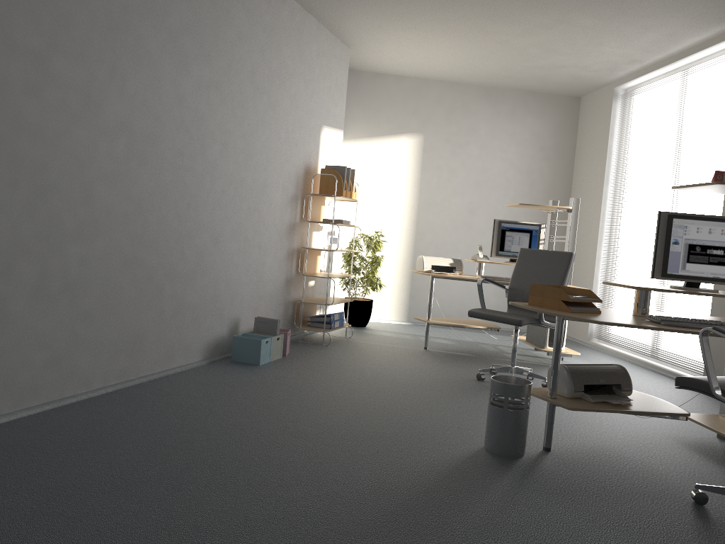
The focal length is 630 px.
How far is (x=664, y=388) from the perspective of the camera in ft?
16.9

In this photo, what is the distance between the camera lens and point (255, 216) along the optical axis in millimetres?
5121

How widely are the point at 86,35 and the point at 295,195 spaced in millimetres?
2689

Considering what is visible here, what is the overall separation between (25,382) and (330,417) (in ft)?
5.18

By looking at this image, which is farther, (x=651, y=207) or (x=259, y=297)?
(x=651, y=207)

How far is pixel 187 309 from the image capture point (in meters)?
4.36

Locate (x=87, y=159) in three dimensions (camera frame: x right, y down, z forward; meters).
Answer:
(-1.48, -0.61, 3.37)

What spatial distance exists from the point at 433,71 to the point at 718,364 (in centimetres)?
429

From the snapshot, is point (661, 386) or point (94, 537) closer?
point (94, 537)

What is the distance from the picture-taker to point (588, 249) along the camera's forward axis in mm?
7374

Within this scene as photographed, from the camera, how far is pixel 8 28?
2.85 metres

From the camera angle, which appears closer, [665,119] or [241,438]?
[241,438]

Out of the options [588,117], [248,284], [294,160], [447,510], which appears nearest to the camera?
[447,510]

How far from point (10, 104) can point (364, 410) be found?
7.99ft

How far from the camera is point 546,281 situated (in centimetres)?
492

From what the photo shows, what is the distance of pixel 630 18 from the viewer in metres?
5.15

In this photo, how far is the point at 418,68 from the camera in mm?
7167

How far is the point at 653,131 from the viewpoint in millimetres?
6545

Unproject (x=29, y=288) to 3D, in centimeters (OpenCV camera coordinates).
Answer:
(-164, 8, 310)

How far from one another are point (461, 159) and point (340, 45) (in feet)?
7.06

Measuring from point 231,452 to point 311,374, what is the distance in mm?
1732

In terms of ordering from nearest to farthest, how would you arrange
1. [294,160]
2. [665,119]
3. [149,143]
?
[149,143]
[294,160]
[665,119]

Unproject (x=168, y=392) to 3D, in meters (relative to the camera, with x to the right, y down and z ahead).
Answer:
(-1.16, 0.72, 3.78)
